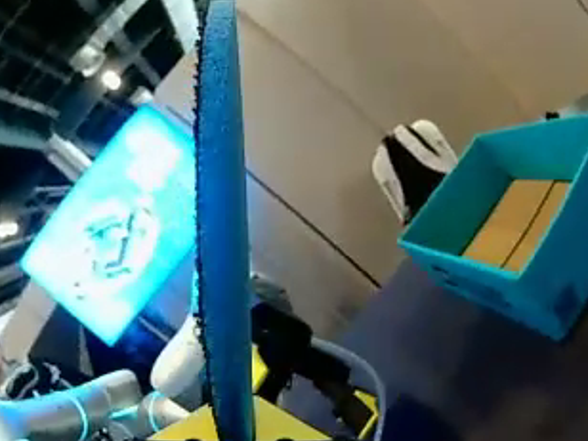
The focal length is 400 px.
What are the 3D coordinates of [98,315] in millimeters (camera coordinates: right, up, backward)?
(-948, -461, -1755)

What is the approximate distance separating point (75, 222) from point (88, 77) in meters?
5.00

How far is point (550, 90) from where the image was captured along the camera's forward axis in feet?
6.61

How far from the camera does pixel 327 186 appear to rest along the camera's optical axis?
6.999ft

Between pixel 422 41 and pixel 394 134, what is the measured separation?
725 mm

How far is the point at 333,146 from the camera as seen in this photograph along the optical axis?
2.10 m

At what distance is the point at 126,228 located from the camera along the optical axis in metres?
1.79

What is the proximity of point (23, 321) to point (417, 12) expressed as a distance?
3168mm

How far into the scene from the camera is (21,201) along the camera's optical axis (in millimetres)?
5203

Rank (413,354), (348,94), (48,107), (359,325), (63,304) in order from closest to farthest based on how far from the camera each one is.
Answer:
(413,354), (359,325), (63,304), (348,94), (48,107)

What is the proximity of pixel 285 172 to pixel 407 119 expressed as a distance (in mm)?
745

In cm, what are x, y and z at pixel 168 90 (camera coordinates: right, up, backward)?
(-63.9, 69.5, -197.0)

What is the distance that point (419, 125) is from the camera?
1785 mm

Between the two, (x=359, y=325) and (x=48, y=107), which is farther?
(x=48, y=107)

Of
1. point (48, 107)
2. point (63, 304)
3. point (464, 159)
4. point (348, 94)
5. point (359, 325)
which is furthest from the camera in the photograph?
point (48, 107)

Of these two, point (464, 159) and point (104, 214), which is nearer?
point (464, 159)

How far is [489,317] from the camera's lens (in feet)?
1.96

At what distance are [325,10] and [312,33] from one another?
16.4 centimetres

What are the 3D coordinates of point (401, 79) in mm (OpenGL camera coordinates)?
(610, 782, -2085)

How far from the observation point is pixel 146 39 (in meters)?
5.64

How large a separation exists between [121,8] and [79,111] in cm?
184.2

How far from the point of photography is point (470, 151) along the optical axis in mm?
776
